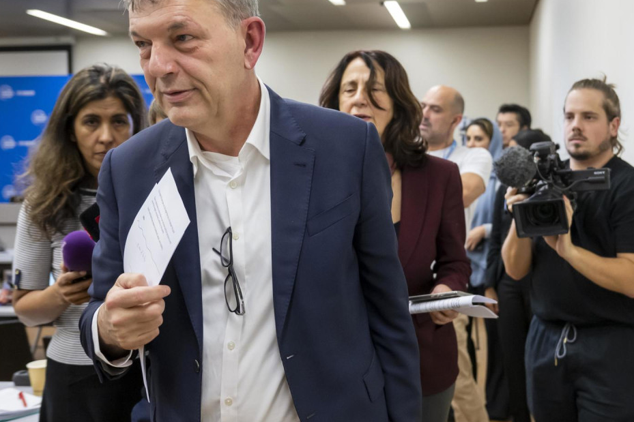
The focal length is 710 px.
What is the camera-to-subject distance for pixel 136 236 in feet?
3.71

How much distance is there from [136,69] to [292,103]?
10.4 metres

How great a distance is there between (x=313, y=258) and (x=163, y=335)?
0.97 feet

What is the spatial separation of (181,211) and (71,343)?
1.07m

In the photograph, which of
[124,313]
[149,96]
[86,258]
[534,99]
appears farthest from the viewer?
[149,96]

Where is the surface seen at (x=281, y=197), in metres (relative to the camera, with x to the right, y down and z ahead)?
(-0.06, -0.02, 1.20)

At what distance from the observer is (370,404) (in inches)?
48.6

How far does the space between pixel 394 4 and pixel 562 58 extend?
3.50 metres

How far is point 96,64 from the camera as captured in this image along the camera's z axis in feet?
7.20

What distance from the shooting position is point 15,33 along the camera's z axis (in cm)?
1081

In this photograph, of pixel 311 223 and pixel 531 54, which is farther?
pixel 531 54

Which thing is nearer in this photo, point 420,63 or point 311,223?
point 311,223

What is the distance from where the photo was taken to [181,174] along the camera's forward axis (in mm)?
1219

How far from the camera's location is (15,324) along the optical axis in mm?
3144

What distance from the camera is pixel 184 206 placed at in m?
1.14

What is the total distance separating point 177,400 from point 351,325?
0.32 m

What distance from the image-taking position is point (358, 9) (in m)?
9.27

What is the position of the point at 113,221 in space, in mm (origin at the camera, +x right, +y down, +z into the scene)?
(-365, 18, 1276)

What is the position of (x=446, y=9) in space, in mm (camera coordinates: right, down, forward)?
(1692, -2636, 9237)

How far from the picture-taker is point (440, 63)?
1065cm

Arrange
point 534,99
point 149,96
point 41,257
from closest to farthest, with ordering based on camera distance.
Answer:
point 41,257
point 534,99
point 149,96

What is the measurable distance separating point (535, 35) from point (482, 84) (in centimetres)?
149

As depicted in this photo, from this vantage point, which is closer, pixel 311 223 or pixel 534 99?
pixel 311 223
